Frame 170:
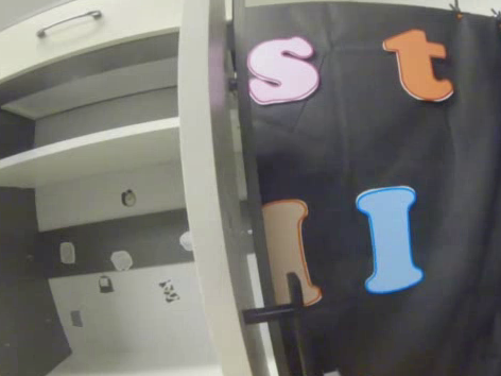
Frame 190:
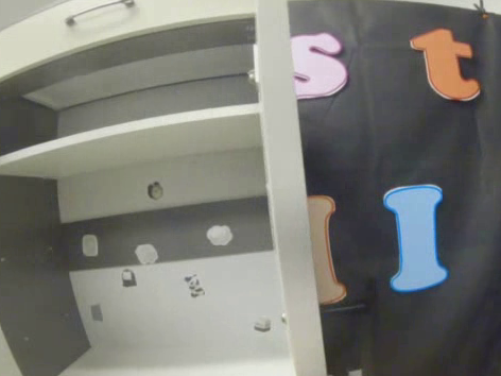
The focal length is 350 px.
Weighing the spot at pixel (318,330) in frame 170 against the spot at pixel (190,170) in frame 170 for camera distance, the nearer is the spot at pixel (190,170) in frame 170.
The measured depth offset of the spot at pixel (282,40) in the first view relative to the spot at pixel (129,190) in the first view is 19.0 cm.
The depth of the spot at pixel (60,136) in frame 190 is 69.7 cm.
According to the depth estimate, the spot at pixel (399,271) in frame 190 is 80.8 cm from the camera.
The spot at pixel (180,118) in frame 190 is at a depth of 41.5 cm.
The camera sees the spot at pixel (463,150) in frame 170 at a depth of 82.2 cm.
